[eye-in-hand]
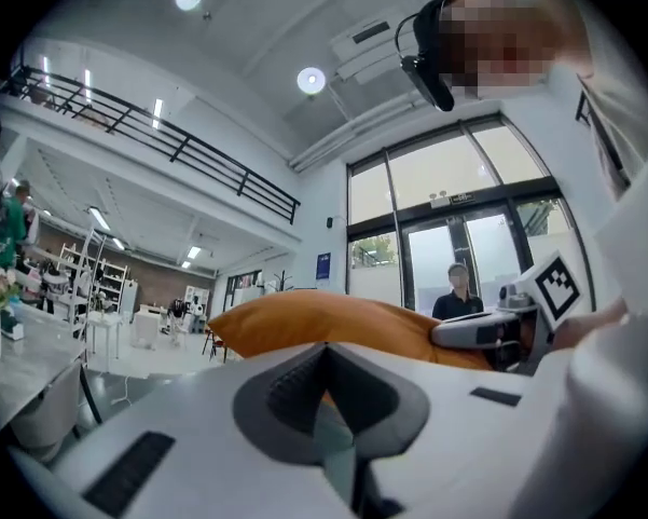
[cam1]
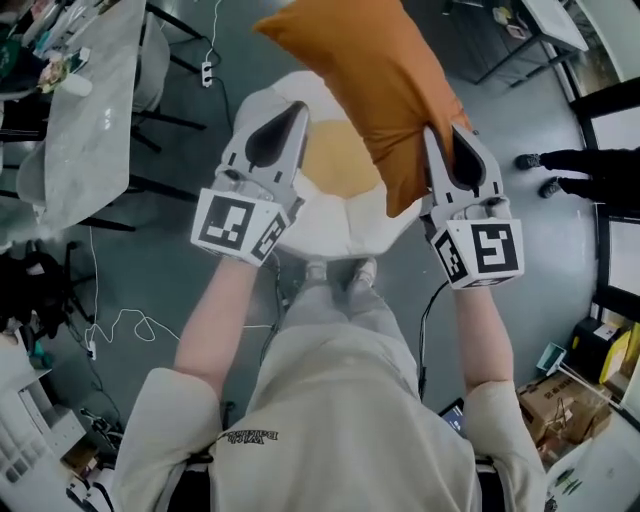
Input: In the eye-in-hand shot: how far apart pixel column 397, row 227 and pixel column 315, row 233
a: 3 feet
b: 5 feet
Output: b
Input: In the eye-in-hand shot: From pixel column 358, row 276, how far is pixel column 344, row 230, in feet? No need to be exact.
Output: 3 feet.
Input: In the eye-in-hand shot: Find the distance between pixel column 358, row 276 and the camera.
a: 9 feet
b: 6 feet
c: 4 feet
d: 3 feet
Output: a
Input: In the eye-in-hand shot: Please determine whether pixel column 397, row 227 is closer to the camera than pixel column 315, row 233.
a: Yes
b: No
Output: a
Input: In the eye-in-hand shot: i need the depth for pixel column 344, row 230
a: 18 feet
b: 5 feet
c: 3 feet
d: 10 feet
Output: d
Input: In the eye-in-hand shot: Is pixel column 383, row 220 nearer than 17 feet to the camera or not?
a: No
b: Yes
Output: b
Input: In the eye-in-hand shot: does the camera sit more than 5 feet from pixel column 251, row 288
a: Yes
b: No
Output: a
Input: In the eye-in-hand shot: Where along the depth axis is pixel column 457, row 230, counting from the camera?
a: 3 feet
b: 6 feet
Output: b
